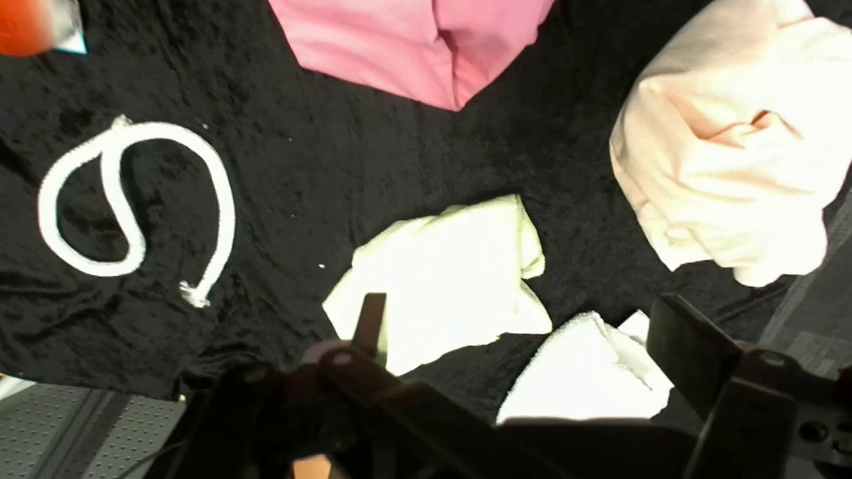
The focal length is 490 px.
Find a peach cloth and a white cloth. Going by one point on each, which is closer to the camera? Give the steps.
Peach cloth: at (732, 137), depth ≈ 37.5 cm
White cloth: at (448, 261), depth ≈ 44.8 cm
Depths: 37.5 < 44.8
Answer: peach cloth
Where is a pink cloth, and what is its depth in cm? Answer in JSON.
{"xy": [421, 48], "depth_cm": 34.3}
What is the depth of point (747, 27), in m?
0.358
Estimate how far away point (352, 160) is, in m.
0.449
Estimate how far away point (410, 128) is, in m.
0.433
